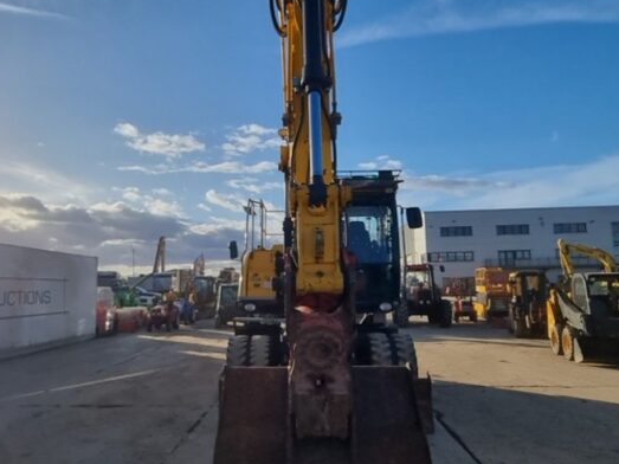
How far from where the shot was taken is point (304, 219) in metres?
5.11

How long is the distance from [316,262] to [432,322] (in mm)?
21704

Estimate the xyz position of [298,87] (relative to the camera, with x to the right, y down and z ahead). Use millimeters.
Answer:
(-135, -1770, 6527)

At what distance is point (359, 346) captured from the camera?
23.9ft

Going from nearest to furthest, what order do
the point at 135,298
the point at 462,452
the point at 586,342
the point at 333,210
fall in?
the point at 333,210 → the point at 462,452 → the point at 586,342 → the point at 135,298

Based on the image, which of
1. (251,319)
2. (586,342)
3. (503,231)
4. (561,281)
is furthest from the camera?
(503,231)

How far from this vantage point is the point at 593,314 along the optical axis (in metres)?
13.3

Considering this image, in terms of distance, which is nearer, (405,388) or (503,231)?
(405,388)

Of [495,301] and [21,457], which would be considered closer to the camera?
[21,457]

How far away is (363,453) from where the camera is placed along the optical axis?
4082 mm

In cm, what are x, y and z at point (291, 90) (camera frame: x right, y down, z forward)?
(-24, -186, 703)

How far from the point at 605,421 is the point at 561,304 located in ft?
23.5

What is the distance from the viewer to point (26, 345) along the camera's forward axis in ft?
50.0

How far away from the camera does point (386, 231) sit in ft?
31.5

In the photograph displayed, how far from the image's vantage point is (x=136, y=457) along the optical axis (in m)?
5.84

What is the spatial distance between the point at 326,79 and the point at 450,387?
6.79 meters

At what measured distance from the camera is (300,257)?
16.6 feet

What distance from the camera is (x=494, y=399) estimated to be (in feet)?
29.6

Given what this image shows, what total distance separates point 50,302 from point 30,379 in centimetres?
658

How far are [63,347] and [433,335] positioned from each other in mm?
13188

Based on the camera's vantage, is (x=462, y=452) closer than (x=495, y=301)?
Yes

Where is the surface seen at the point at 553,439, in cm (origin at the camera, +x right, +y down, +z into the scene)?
(293, 250, 675)

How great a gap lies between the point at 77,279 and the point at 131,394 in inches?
430
